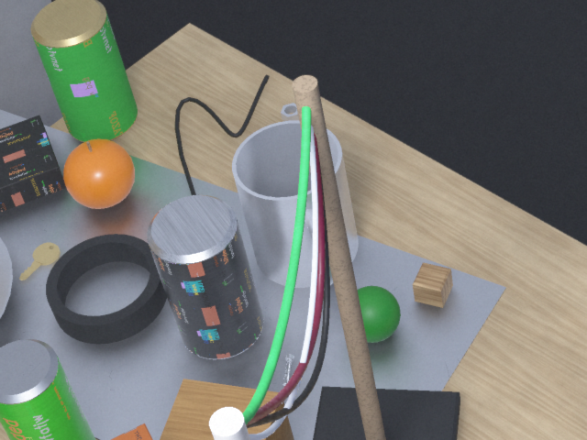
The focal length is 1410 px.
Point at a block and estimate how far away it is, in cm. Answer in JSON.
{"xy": [432, 285], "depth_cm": 107.2}
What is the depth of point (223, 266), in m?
1.010
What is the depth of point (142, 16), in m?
2.856
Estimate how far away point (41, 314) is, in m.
1.144
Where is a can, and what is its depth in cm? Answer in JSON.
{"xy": [84, 69], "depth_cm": 120.2}
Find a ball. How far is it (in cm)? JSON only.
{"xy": [379, 313], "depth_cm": 104.3}
